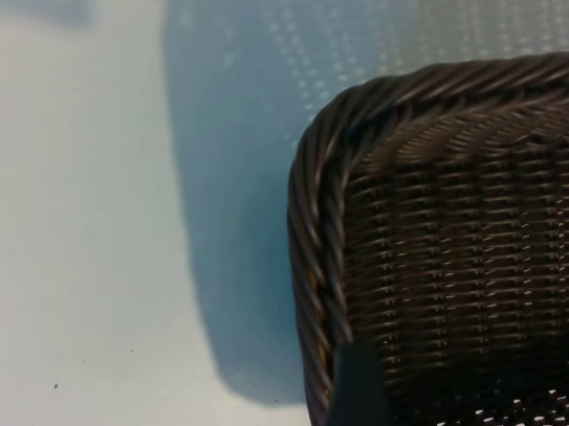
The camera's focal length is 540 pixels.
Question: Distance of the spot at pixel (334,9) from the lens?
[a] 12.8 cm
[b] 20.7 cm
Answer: [b] 20.7 cm

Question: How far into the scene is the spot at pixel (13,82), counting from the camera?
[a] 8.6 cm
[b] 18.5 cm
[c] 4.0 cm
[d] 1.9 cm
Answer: [b] 18.5 cm

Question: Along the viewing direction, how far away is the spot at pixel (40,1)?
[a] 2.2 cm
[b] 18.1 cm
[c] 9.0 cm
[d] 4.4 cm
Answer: [b] 18.1 cm

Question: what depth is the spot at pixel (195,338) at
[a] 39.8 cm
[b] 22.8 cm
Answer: [b] 22.8 cm

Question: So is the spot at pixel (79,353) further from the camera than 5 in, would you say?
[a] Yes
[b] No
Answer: [a] Yes

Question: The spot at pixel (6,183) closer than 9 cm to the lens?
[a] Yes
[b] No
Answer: [b] No

